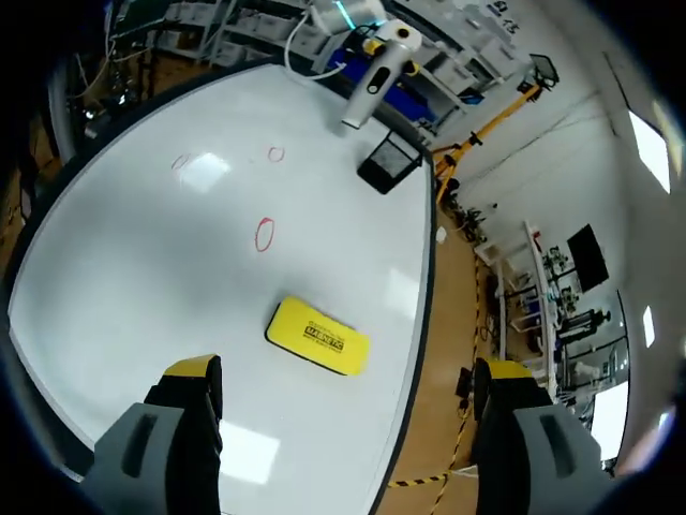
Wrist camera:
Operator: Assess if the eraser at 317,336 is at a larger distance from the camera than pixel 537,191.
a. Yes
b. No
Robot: b
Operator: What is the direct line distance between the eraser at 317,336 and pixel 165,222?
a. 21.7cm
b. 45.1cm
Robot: a
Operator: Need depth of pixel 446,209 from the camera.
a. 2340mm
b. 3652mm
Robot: a
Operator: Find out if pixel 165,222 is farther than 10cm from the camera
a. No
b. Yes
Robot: b
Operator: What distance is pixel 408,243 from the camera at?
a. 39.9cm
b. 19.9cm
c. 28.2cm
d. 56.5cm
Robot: a
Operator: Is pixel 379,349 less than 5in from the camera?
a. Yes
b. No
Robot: b
